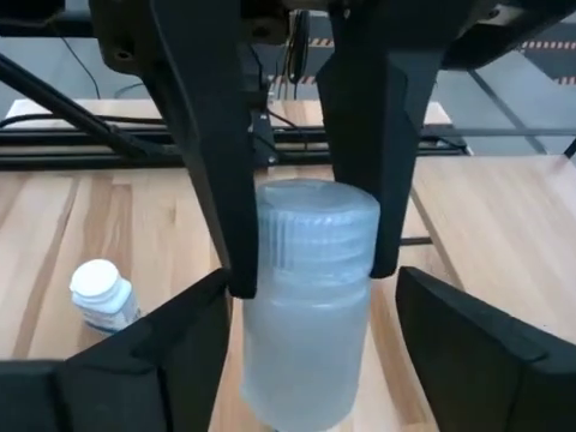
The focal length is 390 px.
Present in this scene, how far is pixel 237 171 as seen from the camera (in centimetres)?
8.6

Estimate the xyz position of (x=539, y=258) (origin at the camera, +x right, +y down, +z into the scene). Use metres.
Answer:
(0.215, 0.036, 0.335)

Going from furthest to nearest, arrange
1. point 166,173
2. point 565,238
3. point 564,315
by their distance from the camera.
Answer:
point 166,173, point 565,238, point 564,315

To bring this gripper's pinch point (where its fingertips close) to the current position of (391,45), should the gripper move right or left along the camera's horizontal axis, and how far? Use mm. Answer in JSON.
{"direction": "right", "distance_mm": 17}

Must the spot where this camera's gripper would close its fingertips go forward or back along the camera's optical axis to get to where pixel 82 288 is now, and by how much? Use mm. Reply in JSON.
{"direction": "forward", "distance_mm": 233}

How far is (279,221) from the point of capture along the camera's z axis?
8.7 centimetres

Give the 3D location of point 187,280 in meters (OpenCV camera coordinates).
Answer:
(-0.118, 0.076, 0.457)

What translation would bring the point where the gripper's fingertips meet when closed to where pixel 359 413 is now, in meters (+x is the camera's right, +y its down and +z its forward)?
(0.061, 0.172, 0.267)

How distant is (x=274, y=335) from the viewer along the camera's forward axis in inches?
3.76

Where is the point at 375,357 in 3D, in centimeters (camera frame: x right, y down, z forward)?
(9.3, 15.1, 41.7)

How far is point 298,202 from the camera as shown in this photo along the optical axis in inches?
3.56

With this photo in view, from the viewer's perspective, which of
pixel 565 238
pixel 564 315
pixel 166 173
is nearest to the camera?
pixel 564 315

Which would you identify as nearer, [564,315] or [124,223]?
[564,315]

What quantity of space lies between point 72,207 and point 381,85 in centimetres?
51.9

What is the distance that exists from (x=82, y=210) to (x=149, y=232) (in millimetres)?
100

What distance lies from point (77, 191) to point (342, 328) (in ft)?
1.768

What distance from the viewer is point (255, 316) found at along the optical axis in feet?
0.320

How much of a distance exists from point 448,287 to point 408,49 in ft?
0.194

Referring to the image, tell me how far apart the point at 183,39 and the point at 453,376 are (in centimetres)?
8.7

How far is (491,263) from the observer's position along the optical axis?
32.7cm

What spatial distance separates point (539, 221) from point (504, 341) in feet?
1.183

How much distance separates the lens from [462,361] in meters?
0.074

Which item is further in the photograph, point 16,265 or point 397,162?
point 16,265

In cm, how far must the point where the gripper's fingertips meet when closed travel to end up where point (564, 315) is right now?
28.4

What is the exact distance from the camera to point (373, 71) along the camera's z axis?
0.342ft

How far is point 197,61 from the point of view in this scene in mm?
80

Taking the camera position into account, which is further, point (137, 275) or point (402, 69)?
point (137, 275)
